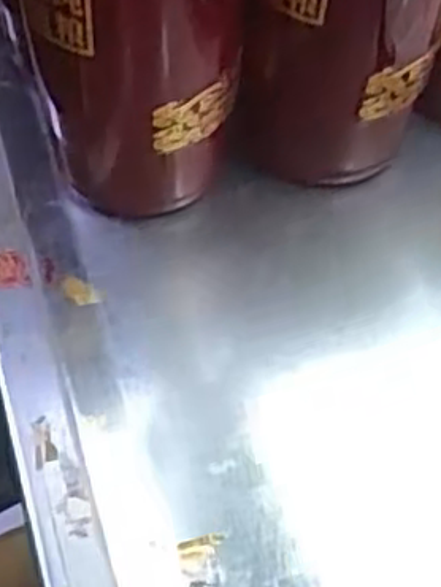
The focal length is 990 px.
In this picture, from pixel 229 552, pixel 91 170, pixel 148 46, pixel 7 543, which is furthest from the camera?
pixel 7 543

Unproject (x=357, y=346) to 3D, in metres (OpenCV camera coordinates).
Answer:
(0.054, 0.021, 0.392)

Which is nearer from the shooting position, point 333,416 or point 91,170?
point 333,416

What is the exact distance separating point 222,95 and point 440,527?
0.178 meters

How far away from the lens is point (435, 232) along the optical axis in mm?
429

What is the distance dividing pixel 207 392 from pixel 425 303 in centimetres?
9.9

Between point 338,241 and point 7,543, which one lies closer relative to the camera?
point 338,241

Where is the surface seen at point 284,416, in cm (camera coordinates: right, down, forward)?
(2.4, 4.5, 36.8)

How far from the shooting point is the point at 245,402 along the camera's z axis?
37.1 centimetres

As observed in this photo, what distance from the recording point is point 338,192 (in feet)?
1.448

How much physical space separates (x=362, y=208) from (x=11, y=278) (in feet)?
0.508

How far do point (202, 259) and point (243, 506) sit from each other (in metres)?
0.114

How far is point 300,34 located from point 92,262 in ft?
0.411

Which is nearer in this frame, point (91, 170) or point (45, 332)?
point (45, 332)

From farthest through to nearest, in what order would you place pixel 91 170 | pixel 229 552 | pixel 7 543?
pixel 7 543, pixel 91 170, pixel 229 552

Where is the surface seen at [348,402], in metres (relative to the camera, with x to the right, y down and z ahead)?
(0.048, 0.040, 0.375)

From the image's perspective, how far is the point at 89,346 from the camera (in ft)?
1.262

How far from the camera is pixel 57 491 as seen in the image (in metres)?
0.343

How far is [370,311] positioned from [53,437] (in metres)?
0.135

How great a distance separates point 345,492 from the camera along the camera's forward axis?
0.352 metres

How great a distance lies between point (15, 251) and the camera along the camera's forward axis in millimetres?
403

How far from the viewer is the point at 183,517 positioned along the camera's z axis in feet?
1.127

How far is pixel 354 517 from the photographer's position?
34.6 cm
